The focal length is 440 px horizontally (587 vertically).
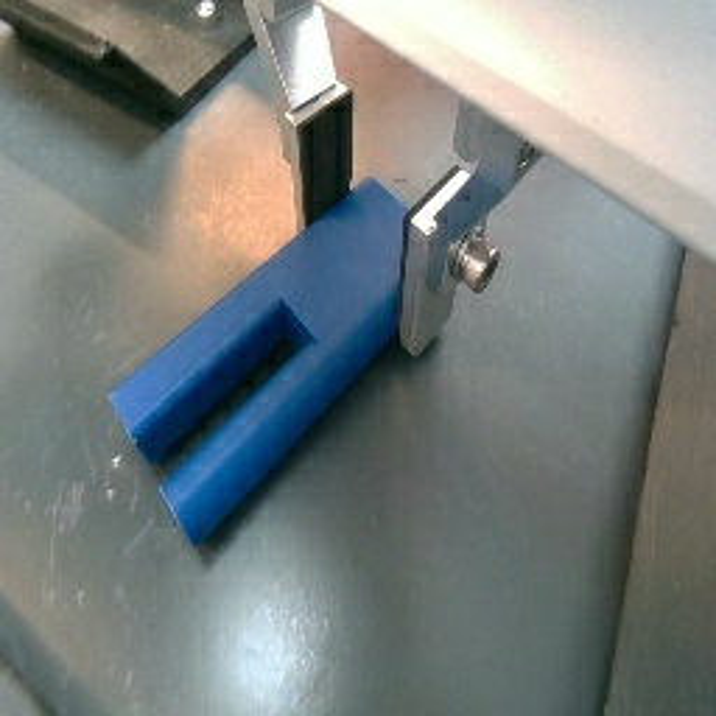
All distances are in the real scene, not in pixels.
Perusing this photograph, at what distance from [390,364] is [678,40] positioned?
0.099 metres

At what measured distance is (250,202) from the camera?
0.174 m

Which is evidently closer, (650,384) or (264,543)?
(264,543)

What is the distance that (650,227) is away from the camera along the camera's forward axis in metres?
0.170

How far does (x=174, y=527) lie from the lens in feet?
0.390

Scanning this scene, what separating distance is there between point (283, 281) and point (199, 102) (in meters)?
0.114

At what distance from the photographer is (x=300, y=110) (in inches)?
4.95

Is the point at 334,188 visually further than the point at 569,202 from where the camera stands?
No

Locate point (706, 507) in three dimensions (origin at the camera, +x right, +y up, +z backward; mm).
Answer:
(84, -27, -102)

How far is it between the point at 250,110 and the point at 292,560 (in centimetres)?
15.6

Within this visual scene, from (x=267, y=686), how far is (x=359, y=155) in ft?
0.500

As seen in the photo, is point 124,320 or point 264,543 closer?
point 264,543

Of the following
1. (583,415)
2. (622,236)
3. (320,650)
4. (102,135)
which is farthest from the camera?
(102,135)

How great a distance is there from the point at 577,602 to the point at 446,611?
0.034 meters

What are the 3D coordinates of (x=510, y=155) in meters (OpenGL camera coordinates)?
(0.035, 0.033, -0.095)

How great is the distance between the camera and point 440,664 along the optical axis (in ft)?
0.345

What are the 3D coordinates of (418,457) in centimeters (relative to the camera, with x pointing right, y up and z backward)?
(2.0, -2.2, -12.8)

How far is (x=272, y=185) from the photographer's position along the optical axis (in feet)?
0.587

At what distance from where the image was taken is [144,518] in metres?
0.120

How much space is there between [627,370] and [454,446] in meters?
0.063

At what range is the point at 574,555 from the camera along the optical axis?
0.116m

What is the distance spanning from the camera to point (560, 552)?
11.7 cm

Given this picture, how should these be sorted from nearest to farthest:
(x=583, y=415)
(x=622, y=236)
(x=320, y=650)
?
(x=320, y=650), (x=583, y=415), (x=622, y=236)
